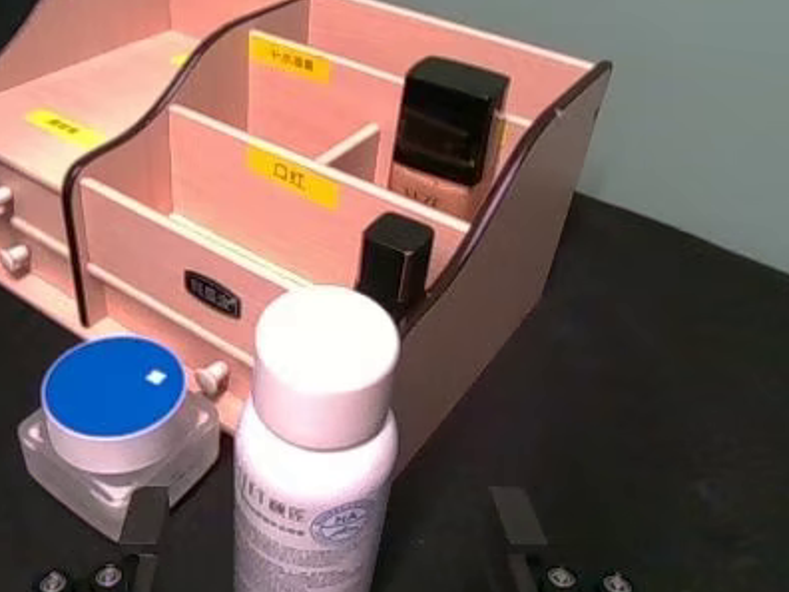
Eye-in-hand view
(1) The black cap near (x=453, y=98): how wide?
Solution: 1.4in.
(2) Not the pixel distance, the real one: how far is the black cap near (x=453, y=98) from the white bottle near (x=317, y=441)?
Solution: 6.6in.
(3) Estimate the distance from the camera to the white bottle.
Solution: 7.4in.
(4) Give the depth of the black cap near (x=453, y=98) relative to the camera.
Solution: 12.0in.
